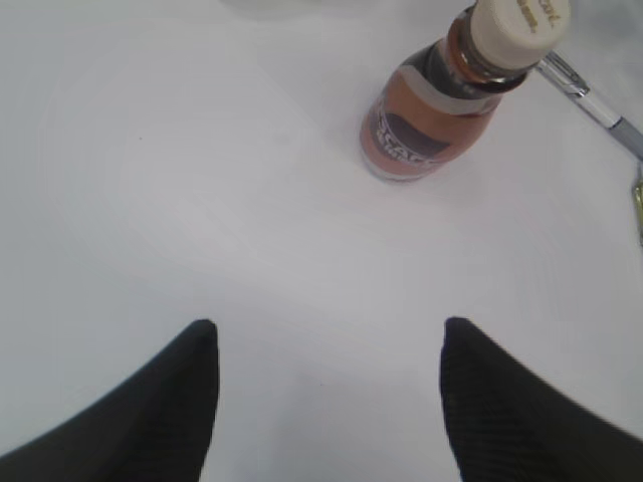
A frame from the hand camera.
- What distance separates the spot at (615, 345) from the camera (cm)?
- approx. 33.1cm
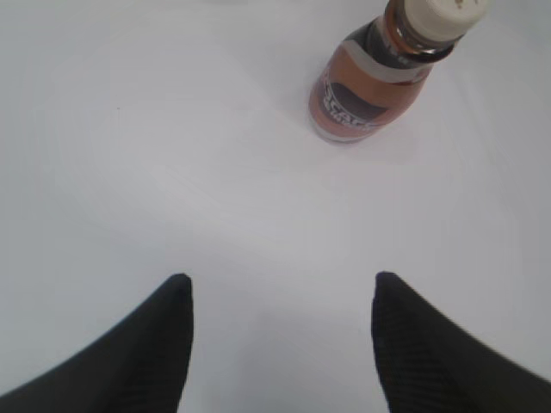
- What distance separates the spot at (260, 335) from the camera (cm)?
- approx. 29.7cm
